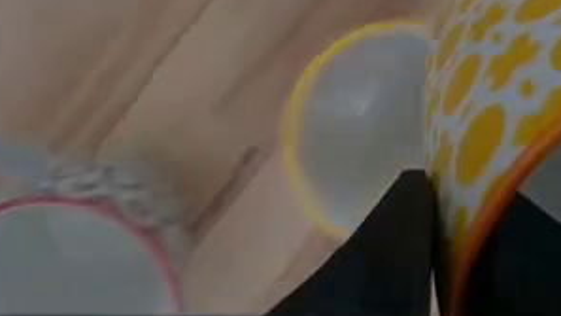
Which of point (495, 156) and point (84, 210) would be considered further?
point (84, 210)

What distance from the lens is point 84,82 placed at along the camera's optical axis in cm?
31.8

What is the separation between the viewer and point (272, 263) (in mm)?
345

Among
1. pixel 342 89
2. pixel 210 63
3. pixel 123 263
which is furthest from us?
pixel 210 63

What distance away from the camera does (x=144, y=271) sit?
23.8cm

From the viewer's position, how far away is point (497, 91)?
0.092 meters

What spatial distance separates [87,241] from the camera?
0.238 metres

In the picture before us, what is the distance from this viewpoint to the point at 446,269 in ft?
0.281

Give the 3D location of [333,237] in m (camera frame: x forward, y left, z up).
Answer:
(0.342, -0.030, -0.043)

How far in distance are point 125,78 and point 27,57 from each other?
4.5cm

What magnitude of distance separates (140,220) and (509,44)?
170mm

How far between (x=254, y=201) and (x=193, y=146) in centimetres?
4.3

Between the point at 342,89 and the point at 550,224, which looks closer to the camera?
the point at 550,224

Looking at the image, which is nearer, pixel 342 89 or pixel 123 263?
pixel 342 89

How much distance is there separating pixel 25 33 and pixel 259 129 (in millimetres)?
118

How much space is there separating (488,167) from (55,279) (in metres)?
0.199

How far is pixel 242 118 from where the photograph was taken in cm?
32.4

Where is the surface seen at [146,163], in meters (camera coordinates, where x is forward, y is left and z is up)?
(0.329, 0.066, -0.002)

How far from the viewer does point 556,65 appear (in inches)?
3.28

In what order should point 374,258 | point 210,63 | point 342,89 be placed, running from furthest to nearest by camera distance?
point 210,63 → point 342,89 → point 374,258

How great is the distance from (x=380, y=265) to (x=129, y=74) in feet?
0.873

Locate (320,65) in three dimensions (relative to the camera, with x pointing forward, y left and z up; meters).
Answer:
(0.213, -0.014, 0.032)

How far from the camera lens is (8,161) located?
10.84 inches
